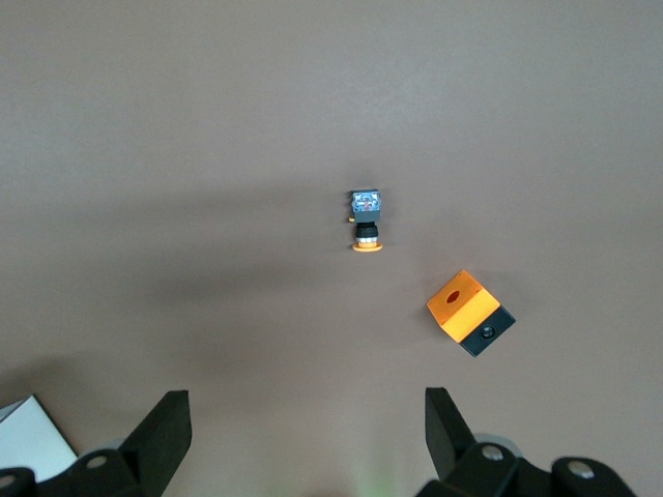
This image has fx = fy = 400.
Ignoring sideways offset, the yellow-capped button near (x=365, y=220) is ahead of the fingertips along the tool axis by 0.347 metres.
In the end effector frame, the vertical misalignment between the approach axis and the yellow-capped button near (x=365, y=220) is 0.058 metres up.
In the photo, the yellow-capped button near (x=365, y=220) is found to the right of the gripper.
